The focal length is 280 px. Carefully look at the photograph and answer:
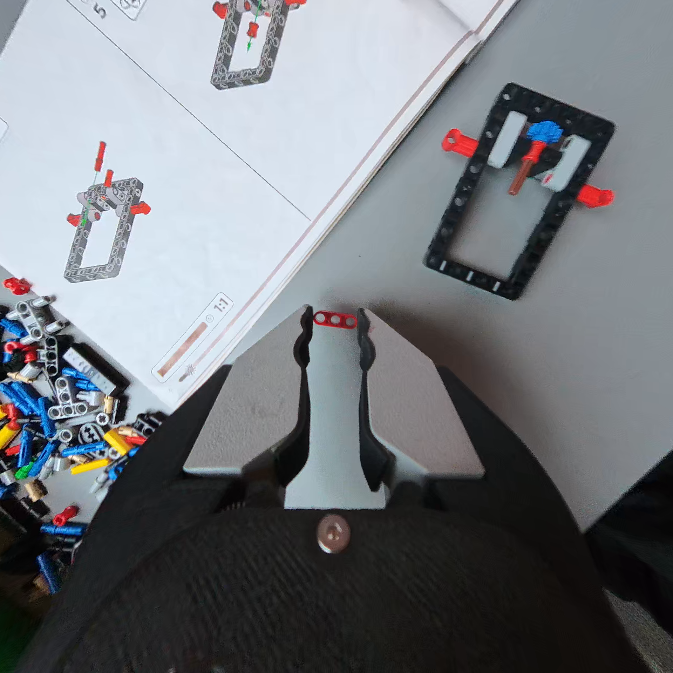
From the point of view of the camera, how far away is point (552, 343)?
16.5 centimetres

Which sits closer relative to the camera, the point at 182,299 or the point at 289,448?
the point at 289,448

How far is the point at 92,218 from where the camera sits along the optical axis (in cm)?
16.3

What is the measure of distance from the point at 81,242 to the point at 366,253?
0.166 m

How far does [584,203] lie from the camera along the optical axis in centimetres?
14.4

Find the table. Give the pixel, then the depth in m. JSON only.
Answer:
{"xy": [400, 255], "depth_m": 0.163}

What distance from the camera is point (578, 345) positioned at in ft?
0.541

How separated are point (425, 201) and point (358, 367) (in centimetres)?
10.3

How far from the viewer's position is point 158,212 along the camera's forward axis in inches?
6.37

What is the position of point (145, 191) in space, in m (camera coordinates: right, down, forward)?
(-0.109, -0.083, 0.161)

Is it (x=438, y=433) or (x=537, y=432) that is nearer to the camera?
(x=438, y=433)

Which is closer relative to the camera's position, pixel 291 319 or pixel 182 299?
pixel 291 319

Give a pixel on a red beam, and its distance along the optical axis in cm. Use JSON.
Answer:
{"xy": [335, 319], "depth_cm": 15.7}

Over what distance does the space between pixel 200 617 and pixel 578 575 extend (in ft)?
0.202

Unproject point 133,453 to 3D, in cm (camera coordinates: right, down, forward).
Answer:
(-12.1, 6.9, 16.8)

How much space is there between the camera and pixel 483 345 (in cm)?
16.6

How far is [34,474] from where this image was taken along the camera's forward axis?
0.169m

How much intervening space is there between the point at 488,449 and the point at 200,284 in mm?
162

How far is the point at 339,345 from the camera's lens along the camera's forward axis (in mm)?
168
